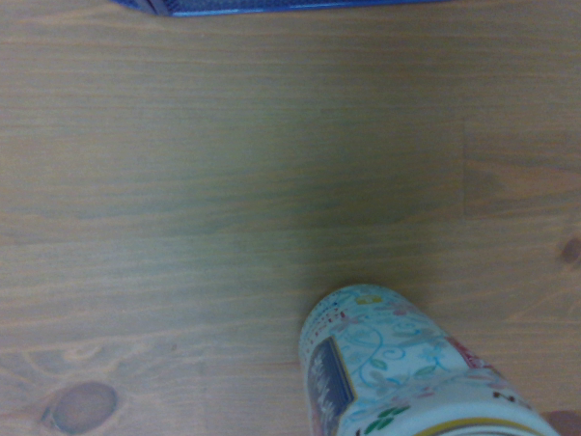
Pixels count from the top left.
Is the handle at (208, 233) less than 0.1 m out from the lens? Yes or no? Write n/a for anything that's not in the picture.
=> n/a
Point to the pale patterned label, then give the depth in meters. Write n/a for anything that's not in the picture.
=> (393, 368), 0.179 m
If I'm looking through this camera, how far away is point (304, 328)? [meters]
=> Looks like 0.254 m.
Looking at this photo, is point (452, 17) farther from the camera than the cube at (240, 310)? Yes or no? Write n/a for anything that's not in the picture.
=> n/a
